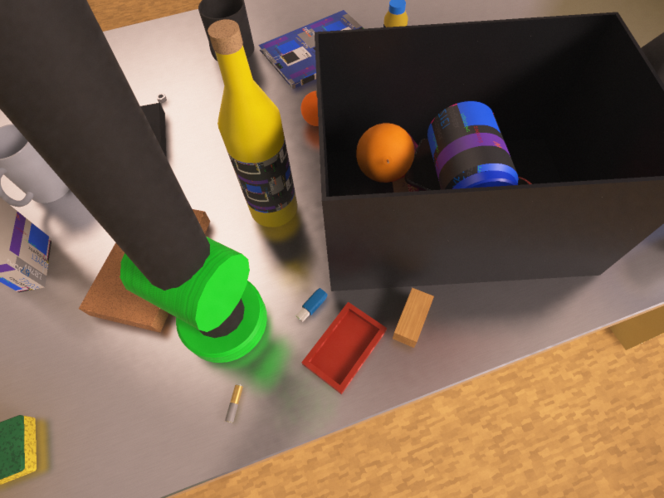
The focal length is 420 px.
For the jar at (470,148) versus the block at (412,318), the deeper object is the block.
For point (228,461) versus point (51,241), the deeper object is point (51,241).
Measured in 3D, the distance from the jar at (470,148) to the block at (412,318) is 22 centimeters.
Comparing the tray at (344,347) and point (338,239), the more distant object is the tray at (344,347).
